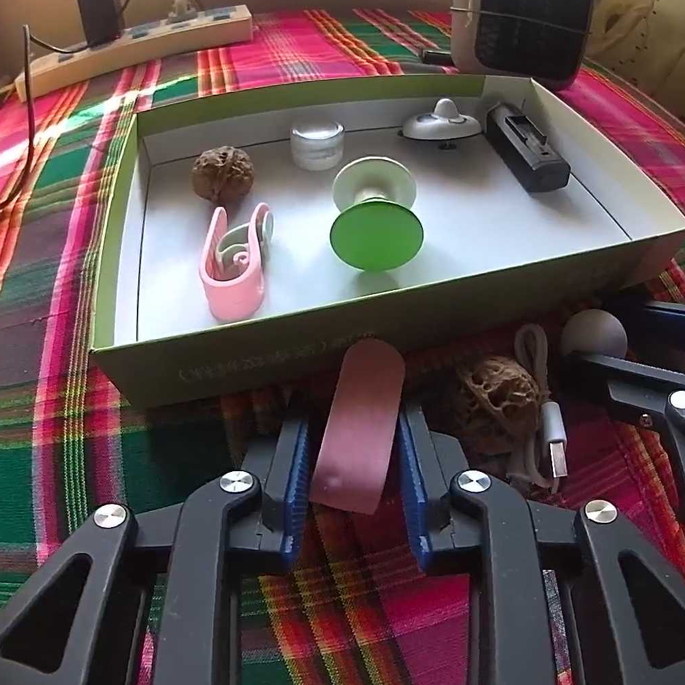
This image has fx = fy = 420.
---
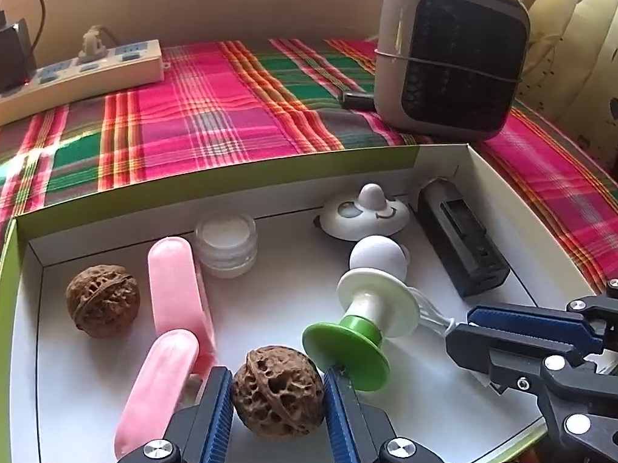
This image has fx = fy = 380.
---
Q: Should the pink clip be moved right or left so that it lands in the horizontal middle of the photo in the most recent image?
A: right
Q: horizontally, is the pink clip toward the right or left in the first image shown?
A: left
